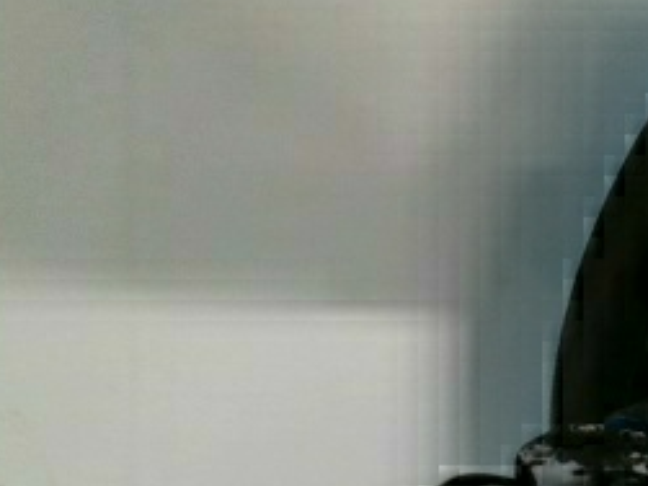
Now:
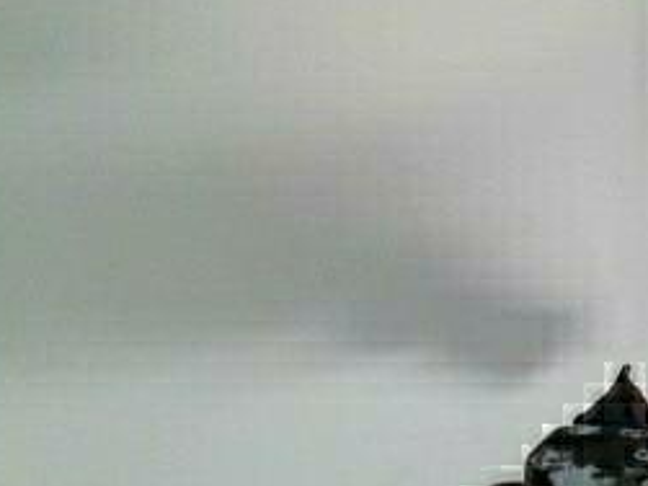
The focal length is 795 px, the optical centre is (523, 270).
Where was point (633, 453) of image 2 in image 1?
on the gripper
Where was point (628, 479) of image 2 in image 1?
on the gripper
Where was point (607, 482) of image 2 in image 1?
on the gripper
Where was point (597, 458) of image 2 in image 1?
on the gripper
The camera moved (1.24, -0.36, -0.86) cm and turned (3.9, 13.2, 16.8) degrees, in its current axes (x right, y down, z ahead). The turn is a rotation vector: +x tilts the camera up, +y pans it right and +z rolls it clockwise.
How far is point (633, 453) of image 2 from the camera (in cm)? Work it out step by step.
Same point in image 1: it moves with the camera, so can't triangulate
Estimated depth ≈ 12.5 cm
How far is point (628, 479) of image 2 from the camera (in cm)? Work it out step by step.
Same point in image 1: it moves with the camera, so can't triangulate
Estimated depth ≈ 11.4 cm
